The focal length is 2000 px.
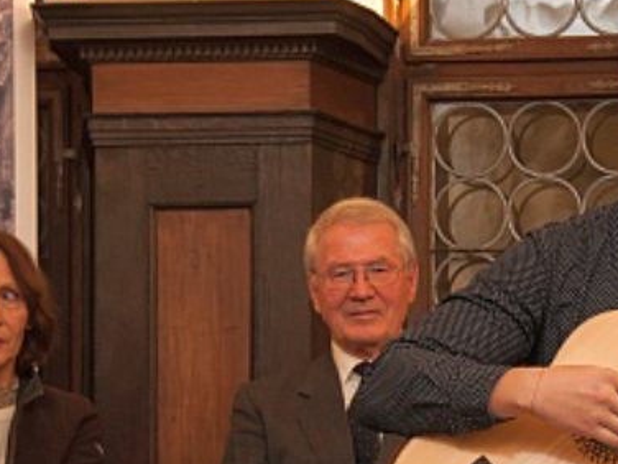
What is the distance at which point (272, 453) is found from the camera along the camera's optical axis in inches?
145

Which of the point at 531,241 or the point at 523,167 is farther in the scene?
the point at 523,167

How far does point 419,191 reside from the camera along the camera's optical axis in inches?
184

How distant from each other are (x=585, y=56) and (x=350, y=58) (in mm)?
549

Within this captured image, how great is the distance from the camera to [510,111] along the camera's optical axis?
4663 millimetres

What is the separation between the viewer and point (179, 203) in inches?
175

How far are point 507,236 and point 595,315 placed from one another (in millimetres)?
1735

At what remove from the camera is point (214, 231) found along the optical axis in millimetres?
4436

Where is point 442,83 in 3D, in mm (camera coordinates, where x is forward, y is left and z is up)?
(4669, -313, 347)

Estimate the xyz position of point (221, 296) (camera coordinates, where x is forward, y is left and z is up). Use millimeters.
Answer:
(4398, 193, -143)

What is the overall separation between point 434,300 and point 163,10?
3.00 feet

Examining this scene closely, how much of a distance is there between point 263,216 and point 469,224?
1.76ft

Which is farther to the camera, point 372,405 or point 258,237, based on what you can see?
point 258,237

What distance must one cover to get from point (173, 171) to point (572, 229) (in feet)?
5.35

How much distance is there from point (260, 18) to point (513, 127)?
68 cm

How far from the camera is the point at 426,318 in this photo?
10.00 feet

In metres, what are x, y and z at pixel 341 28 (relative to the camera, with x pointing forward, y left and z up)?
(4.35, -0.07, 0.44)

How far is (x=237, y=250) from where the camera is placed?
14.5 feet

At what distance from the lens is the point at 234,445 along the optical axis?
12.2ft

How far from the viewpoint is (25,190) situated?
4.43m
